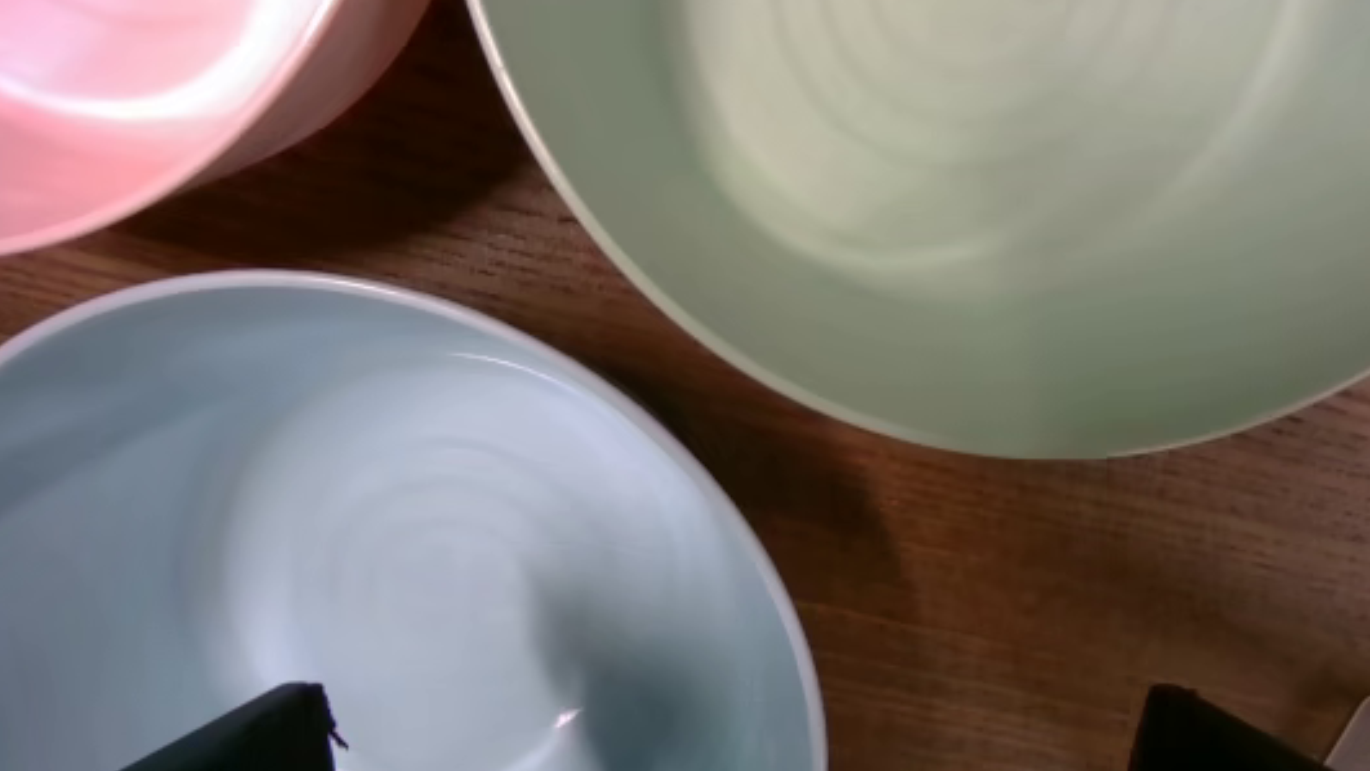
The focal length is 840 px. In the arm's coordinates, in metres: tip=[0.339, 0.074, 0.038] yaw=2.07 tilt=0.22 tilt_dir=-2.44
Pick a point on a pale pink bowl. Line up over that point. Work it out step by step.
Pale pink bowl: at (112, 78)
Going straight down, the gripper lands at: (737, 639)
Error right in the image ~ -0.097 m
Error up in the image ~ 0.077 m
Image right, in the arm's axes = (cos(yaw), sin(yaw)) = (cos(2.07), sin(2.07)) = (-0.479, 0.878)
Image up, in the arm's axes = (-sin(yaw), cos(yaw)) = (-0.878, -0.479)
Move = error right * image right + error up * image up = -0.097 * (-0.479, 0.878) + 0.077 * (-0.878, -0.479) = (-0.021, -0.122) m
Goal = tip + move = (0.339, 0.074) + (-0.021, -0.122) = (0.318, -0.048) m
Distance to move = sqrt((-0.021)**2 + (-0.122)**2) = 0.124 m
Lined up to begin with (within 0.02 m)? 0.124 >= 0.02, so no
